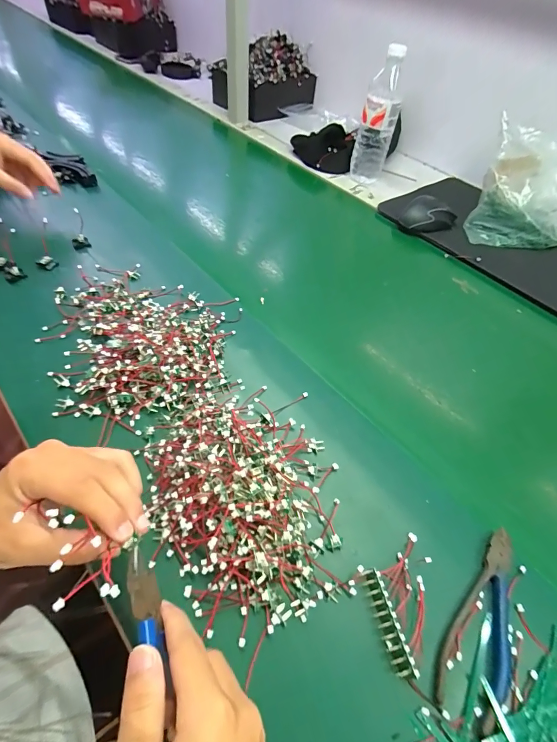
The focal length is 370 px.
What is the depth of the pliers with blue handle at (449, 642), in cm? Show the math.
Endpoints: (499, 527), (499, 704)
Real size ≈ 14.3 cm
Apparent size = 704 − 527 = 177 px
Depth = focal length × real size ÷ apparent size = 370 × 14.3 ÷ 177 = 29.9 cm
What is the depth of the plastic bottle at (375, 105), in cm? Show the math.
Endpoints: (400, 43), (361, 182)
Real size ≈ 29.0 cm
Apparent size = √((400 − 361)² + (182 − 43)²) = 144 px
Depth = focal length × real size ÷ apparent size = 370 × 29.0 ÷ 144 = 74.5 cm
